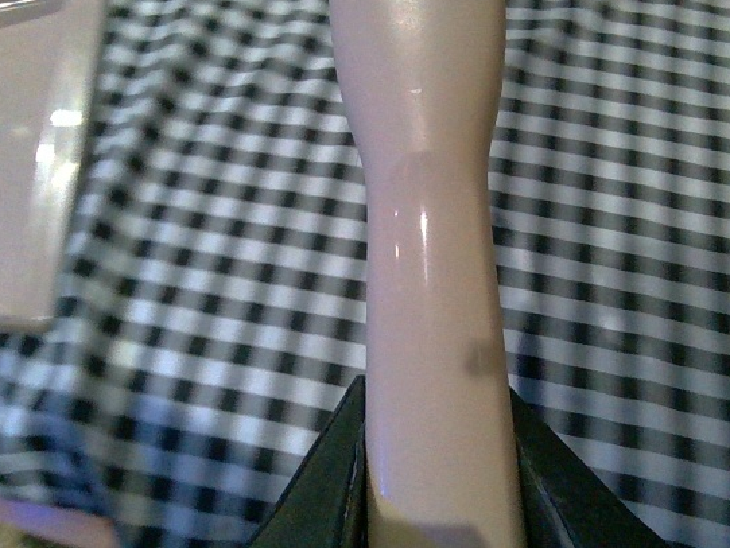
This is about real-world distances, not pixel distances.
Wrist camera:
As the crow flies, the point at [548, 384] to the point at [631, 160] is 12 centimetres.
In terms of distance to the camera, between the point at [427, 164] and the point at [548, 384] the larger belongs to the point at [548, 384].
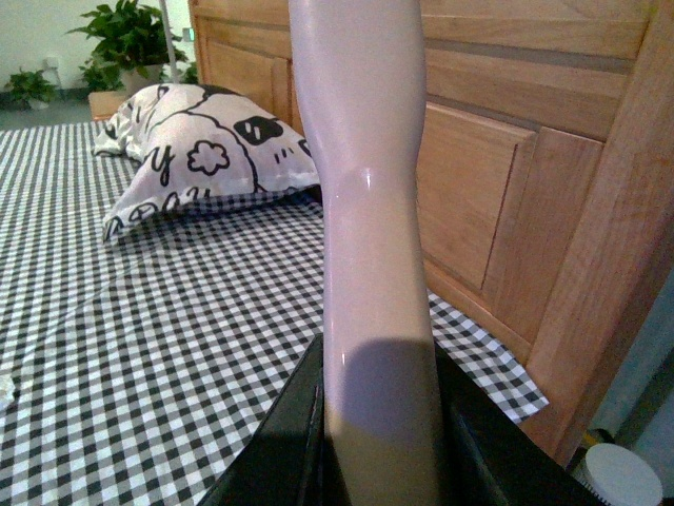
As the crow flies, the point at [220, 271] to the point at [440, 239] is 31 centimetres.
In terms of distance to the camera, between the point at [265, 191] and the point at [105, 384] the larger belongs to the point at [265, 191].
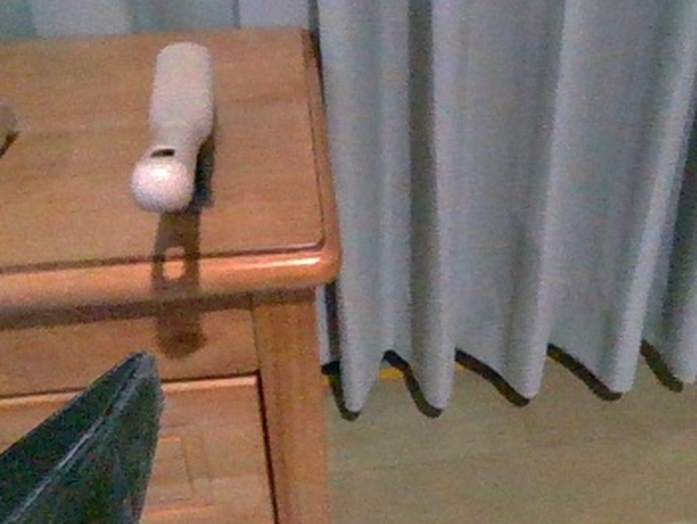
As the crow flies, the point at [388, 384] to the point at [410, 239] is 23 centimetres.
In terms of distance to the camera, between the point at [388, 384] and the point at [620, 122] the larger belongs to the point at [388, 384].
